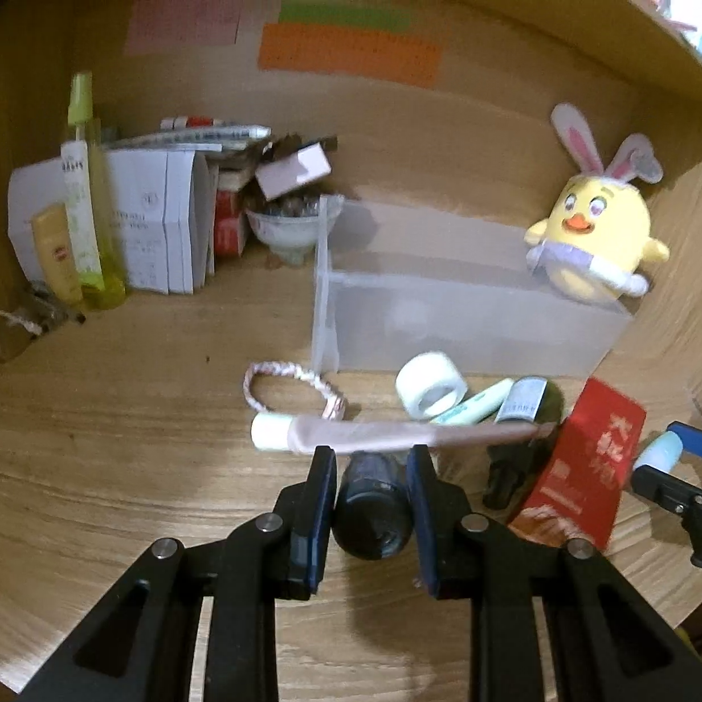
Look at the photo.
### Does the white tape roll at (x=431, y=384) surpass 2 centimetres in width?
Yes.

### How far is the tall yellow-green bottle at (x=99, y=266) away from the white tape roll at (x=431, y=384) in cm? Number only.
29.0

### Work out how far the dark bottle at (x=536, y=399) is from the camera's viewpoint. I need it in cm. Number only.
19.3

